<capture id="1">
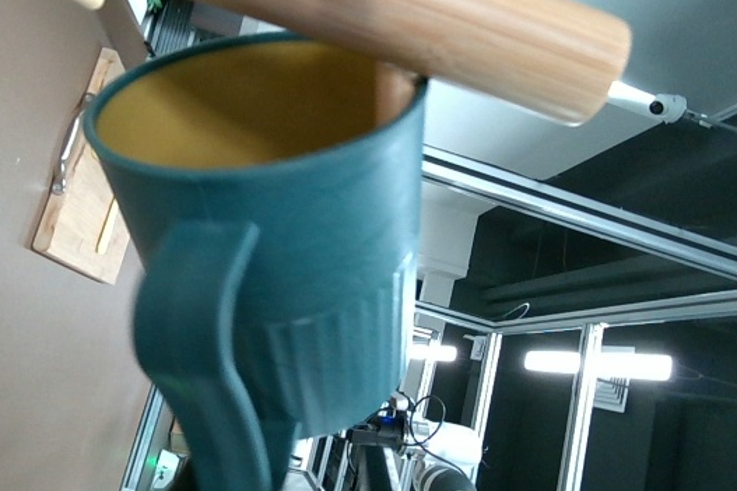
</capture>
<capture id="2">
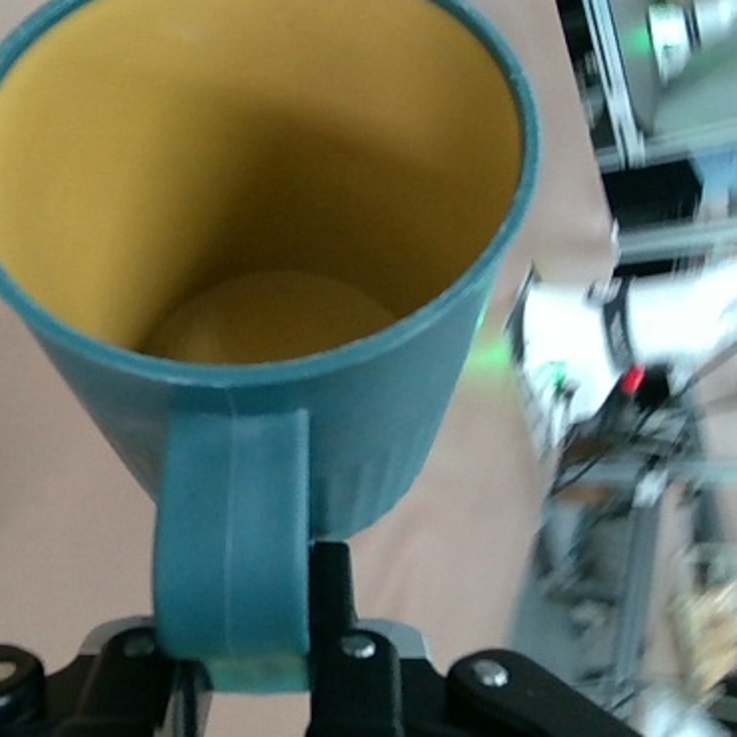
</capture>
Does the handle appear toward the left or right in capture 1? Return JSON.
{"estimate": "left"}
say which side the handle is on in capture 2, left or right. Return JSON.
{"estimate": "left"}
